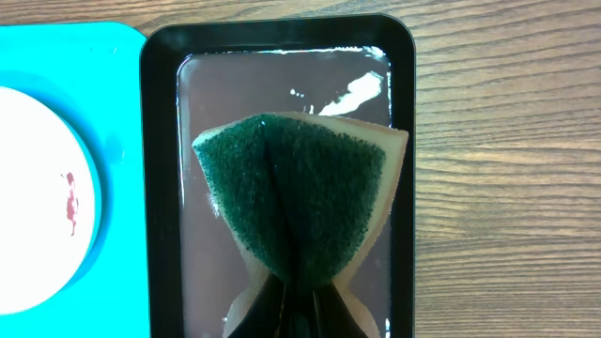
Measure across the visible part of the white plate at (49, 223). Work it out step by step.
Physical size: about 16.0 cm
Opposite edges: (49, 111), (49, 297)
Size in pixels = 297 - 111 = 186 px
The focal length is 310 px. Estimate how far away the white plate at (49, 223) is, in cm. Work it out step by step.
Distance = focal length * physical size / size in pixels = 310 * 16.0 / 186 = 26.7 cm
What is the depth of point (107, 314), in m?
0.262
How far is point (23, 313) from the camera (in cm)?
27.0
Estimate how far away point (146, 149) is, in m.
0.214
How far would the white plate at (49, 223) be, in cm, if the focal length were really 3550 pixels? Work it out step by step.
Distance = focal length * physical size / size in pixels = 3550 * 16.0 / 186 = 305.4 cm
